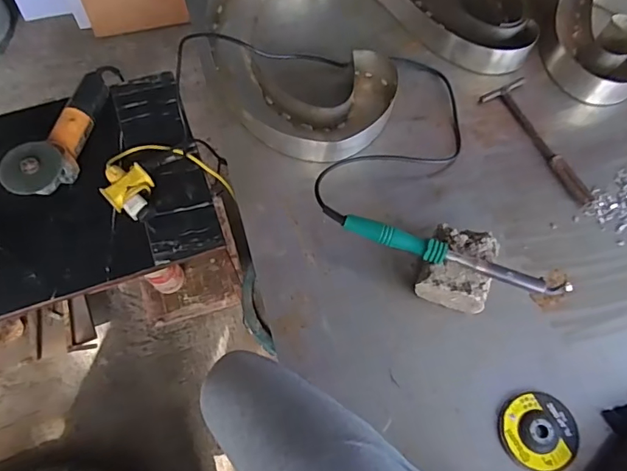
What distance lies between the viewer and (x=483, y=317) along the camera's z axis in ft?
2.101

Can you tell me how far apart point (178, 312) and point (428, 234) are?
2.740ft

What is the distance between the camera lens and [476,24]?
82.3 cm

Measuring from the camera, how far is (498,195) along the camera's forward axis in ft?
2.350

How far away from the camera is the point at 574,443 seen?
0.584m

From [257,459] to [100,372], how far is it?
997mm

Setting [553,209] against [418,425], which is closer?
[418,425]

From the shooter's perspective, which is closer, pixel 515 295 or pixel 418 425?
pixel 418 425

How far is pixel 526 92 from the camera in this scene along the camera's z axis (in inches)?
31.13

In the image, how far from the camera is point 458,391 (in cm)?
60.5

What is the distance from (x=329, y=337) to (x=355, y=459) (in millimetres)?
177

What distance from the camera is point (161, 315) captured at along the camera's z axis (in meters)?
1.292

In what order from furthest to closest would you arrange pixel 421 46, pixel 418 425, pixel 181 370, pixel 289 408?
pixel 181 370
pixel 421 46
pixel 418 425
pixel 289 408

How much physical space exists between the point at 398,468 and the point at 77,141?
76.9 cm

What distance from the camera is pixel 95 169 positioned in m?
0.908

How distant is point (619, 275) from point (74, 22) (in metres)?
1.900

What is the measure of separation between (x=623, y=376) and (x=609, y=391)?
0.028 m

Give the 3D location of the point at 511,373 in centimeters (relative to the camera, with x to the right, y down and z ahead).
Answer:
(25.2, 17.7, 62.1)

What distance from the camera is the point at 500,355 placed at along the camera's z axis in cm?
62.8

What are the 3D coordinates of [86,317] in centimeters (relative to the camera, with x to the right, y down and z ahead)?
(-60.5, 21.8, 127.5)

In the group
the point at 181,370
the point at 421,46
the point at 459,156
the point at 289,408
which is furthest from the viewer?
the point at 181,370

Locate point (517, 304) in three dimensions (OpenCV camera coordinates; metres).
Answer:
(0.273, 0.093, 0.657)
